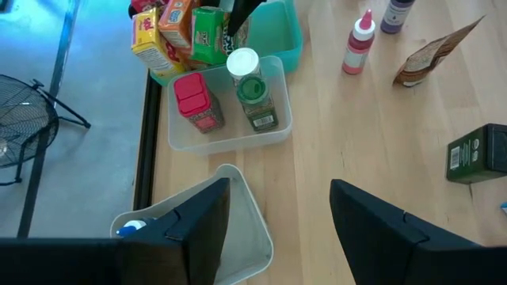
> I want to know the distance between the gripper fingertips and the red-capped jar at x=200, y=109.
approximately 28.5 cm
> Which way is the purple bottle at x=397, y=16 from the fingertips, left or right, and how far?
21.4 cm right
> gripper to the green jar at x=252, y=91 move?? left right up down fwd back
1.6 cm left / 0.7 cm up / 24.3 cm forward
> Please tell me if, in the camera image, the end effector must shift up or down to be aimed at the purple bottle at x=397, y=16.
up
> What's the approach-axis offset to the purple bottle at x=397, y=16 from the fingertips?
approximately 35.5 cm
